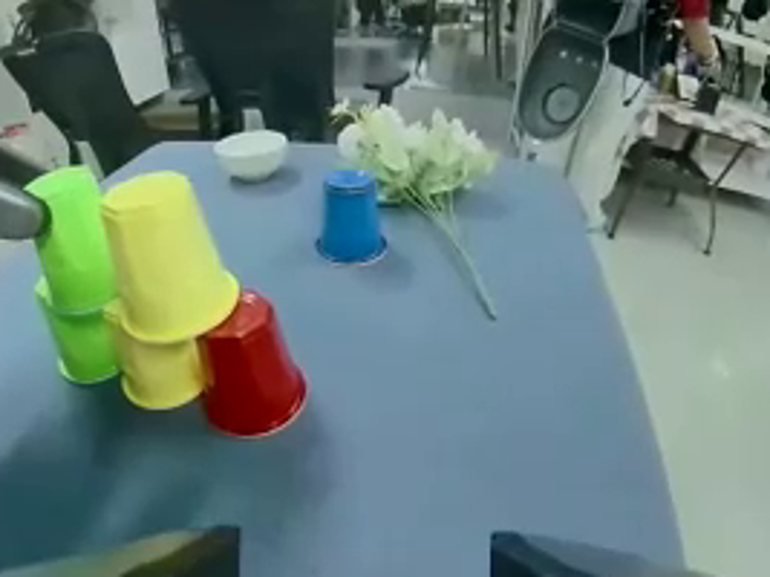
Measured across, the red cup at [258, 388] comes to 6 centimeters.
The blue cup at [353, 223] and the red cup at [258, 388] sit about 21 centimeters from each other.
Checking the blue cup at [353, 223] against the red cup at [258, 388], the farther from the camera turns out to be the blue cup.
